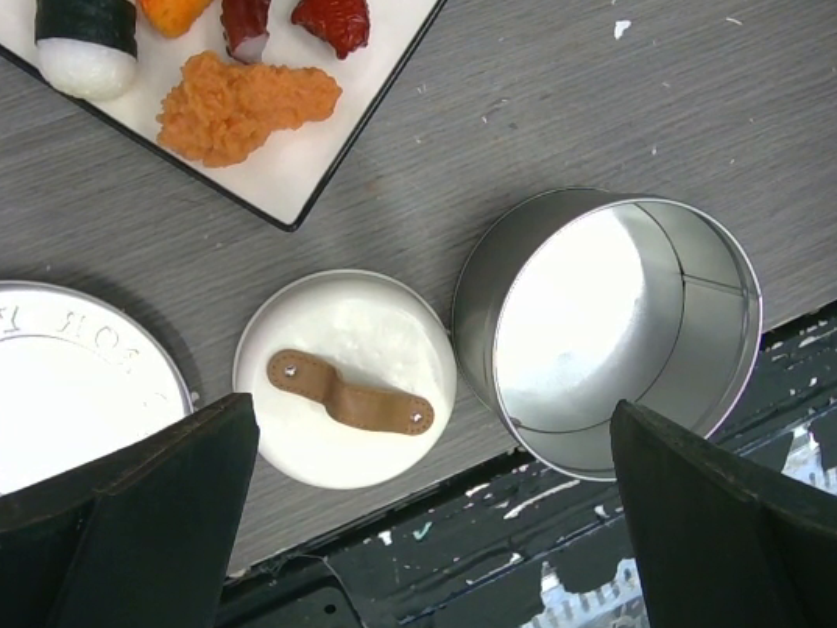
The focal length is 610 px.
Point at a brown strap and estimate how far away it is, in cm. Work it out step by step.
Location: (384, 410)
Edge pixels: (268, 366), (428, 428)
Apparent span = √((428 − 268)² + (428 − 366)²) = 172 px
Real span ≈ 8.2 cm
Depth = focal length × real span ÷ apparent span = 610 × 8.2 ÷ 172 = 29.1 cm
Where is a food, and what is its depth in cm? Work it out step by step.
Location: (225, 109)
Edge pixels: (162, 101), (303, 124)
Apparent span = √((303 − 162)² + (124 − 101)²) = 143 px
Real span ≈ 5.4 cm
Depth = focal length × real span ÷ apparent span = 610 × 5.4 ÷ 143 = 23.0 cm
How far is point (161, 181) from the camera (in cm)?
26.8
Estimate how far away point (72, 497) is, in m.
0.08
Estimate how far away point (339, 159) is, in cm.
26.1
